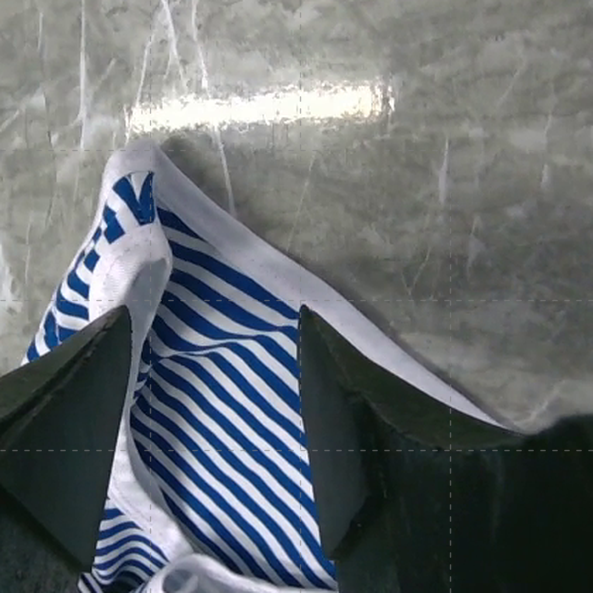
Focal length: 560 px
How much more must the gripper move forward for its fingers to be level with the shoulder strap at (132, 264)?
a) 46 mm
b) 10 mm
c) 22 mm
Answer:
c)
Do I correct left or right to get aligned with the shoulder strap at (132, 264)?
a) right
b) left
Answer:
b)
